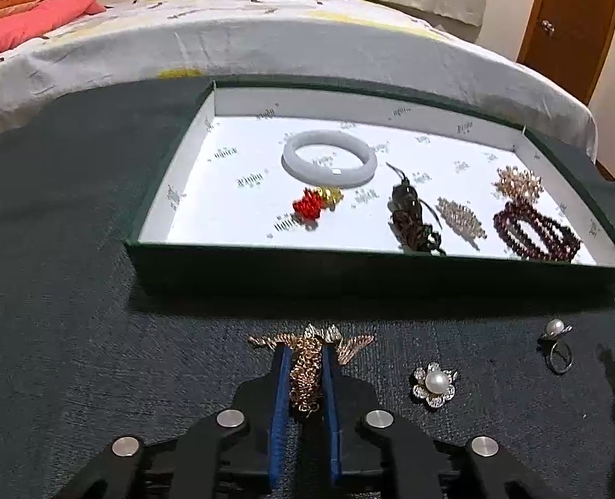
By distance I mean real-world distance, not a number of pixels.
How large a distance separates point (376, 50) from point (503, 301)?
45.0cm

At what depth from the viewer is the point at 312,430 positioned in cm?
11.6

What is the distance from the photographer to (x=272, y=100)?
0.939 ft

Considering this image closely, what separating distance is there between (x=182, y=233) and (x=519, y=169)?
1.038 ft

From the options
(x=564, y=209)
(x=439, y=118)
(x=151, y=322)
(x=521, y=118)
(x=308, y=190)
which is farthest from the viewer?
(x=521, y=118)

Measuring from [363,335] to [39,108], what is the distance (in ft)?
2.218

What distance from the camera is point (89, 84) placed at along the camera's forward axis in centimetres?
44.5

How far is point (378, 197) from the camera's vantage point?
0.726 ft

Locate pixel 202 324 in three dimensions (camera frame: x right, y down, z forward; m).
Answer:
(-0.047, 0.033, 0.143)

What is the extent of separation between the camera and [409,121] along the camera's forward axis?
0.303 meters

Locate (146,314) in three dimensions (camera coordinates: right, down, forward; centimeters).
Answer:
(-7.5, 2.9, 14.3)

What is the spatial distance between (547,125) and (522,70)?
0.125 metres

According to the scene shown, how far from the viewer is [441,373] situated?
13.1cm

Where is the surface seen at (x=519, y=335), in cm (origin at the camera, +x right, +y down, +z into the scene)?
(11.6, 4.5, 15.5)

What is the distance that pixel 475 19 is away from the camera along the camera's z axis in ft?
4.760

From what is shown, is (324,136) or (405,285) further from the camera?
(324,136)

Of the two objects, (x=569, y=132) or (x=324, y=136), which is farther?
(x=569, y=132)

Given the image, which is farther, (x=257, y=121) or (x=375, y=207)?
(x=257, y=121)

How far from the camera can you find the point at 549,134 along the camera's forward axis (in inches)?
20.57

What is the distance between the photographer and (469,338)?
0.496 ft

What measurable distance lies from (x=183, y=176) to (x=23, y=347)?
0.462ft

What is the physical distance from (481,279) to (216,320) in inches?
4.98

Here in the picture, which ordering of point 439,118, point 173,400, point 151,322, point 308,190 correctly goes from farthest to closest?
point 439,118 > point 308,190 > point 151,322 > point 173,400
